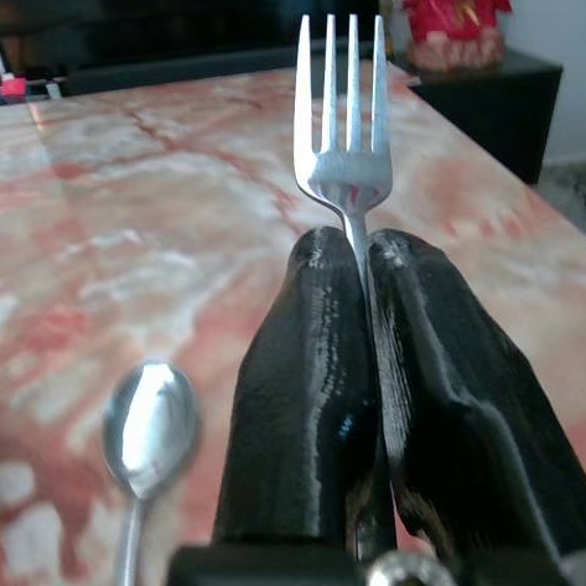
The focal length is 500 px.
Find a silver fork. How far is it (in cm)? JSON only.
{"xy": [348, 180], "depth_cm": 11.9}
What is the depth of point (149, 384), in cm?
21.1
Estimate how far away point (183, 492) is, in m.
0.179
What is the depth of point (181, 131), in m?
0.594
